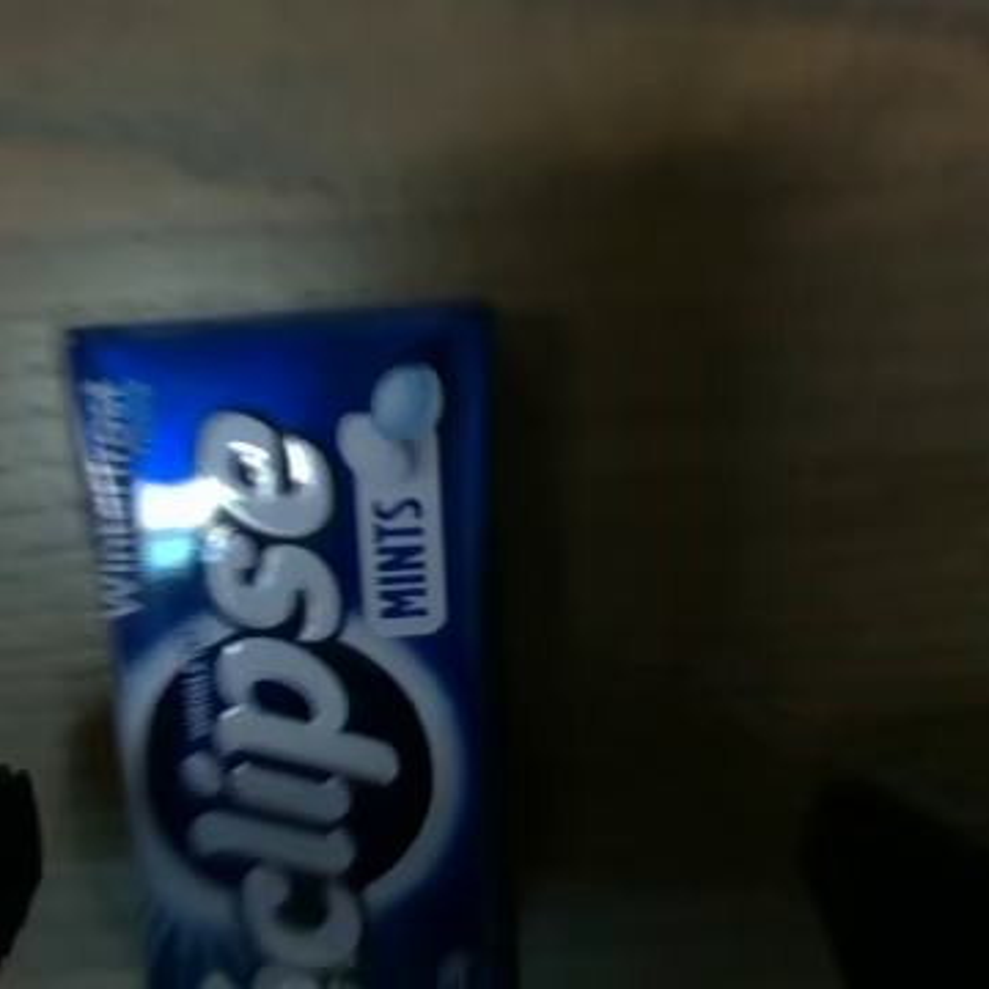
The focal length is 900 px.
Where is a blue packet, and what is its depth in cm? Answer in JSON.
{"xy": [281, 429], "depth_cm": 7.5}
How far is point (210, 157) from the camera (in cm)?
9.7
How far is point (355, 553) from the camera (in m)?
0.08
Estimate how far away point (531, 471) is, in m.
0.10
